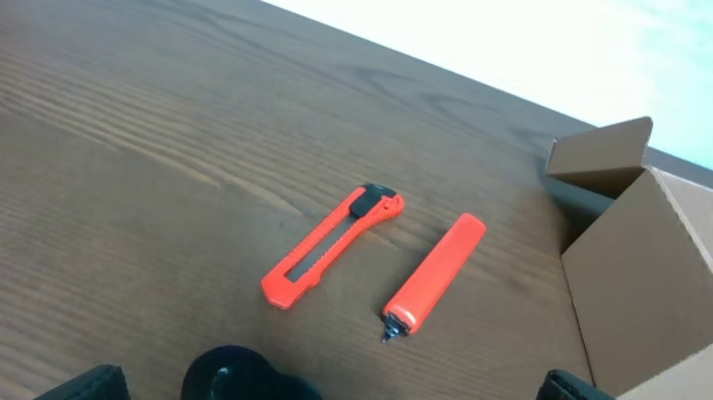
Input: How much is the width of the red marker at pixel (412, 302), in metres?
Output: 0.020 m
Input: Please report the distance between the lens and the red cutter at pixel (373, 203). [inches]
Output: 12.8 in
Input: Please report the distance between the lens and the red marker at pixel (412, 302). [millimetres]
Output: 256 mm
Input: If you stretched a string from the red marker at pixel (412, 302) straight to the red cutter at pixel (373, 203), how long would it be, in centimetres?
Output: 9.5 cm
